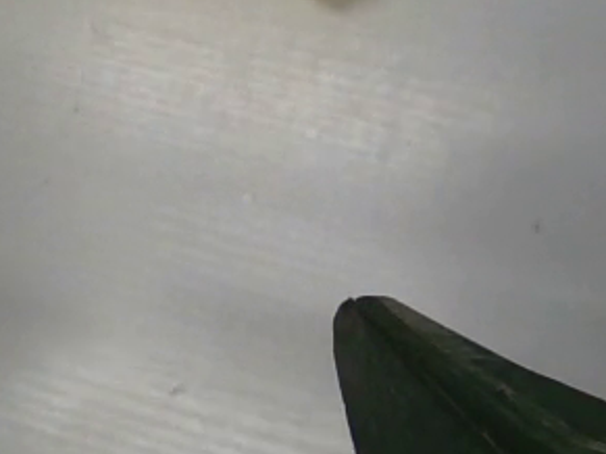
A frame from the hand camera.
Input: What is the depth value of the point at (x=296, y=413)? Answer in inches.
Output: 11.1 in
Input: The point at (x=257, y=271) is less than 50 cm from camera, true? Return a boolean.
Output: True
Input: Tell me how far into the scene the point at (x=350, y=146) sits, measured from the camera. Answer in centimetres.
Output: 27.6 cm
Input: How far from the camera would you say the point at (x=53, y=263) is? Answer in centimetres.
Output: 29.3 cm
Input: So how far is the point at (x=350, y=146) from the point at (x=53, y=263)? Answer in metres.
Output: 0.104 m
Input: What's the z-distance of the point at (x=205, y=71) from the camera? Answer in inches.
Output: 11.1 in
